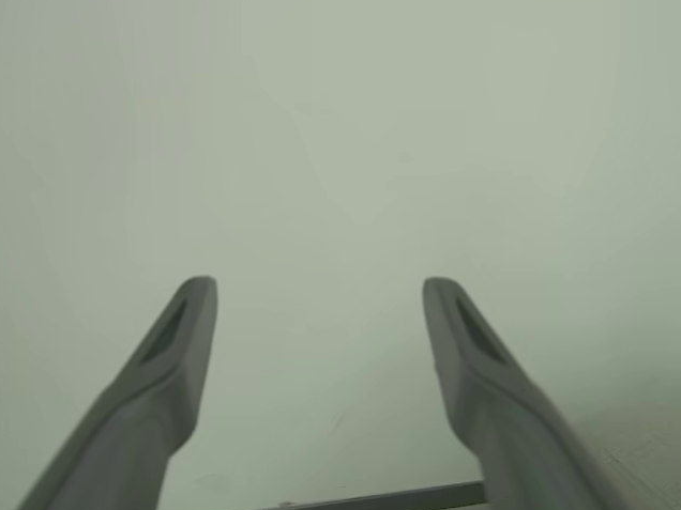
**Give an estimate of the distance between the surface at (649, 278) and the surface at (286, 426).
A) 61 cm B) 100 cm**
A

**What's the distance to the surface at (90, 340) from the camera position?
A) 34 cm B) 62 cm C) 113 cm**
B

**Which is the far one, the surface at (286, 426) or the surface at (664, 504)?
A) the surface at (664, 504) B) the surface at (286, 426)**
B

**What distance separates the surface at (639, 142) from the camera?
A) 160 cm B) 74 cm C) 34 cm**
B

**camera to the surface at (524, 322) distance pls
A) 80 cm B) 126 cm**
A

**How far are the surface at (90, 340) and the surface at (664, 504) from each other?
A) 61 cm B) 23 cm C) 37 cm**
A

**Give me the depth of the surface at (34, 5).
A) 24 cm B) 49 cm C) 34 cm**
B

